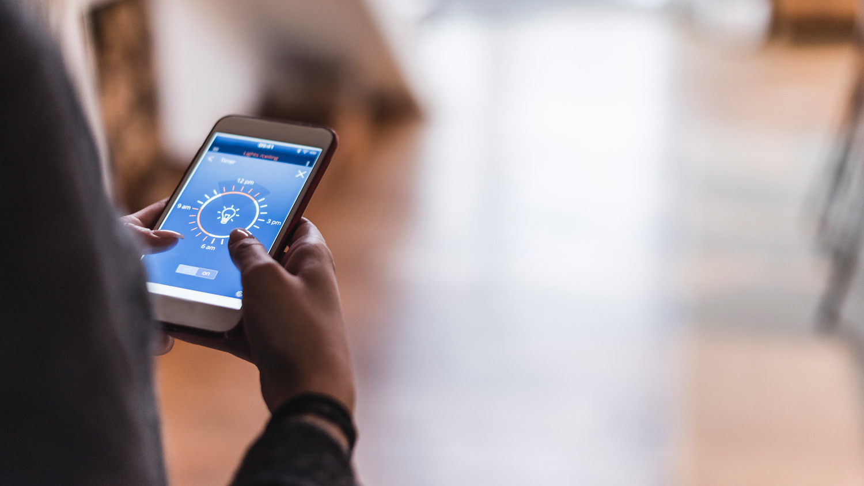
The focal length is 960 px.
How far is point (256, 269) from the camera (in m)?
0.463
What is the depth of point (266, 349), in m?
0.456
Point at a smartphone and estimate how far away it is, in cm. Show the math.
Position in the image: (226, 202)
Edge pixels: (165, 325), (291, 122)
Size in pixels = √((291 - 165)² + (325 - 122)²) = 239 px
Real size ≈ 13.2 cm
Depth = focal length · real size / size in pixels = 960 · 13.2 / 239 = 53.0 cm
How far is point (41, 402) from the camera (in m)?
0.319
